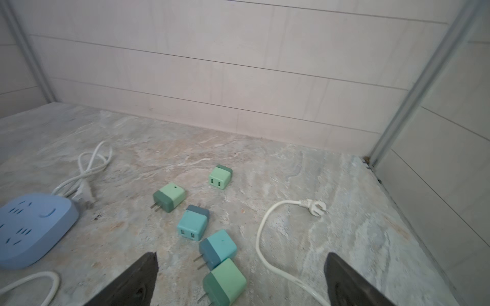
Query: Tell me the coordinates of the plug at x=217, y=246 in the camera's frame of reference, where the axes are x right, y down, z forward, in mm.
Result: (-28, 114, 256)
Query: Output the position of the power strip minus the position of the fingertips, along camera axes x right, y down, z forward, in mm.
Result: (-296, 22, 163)
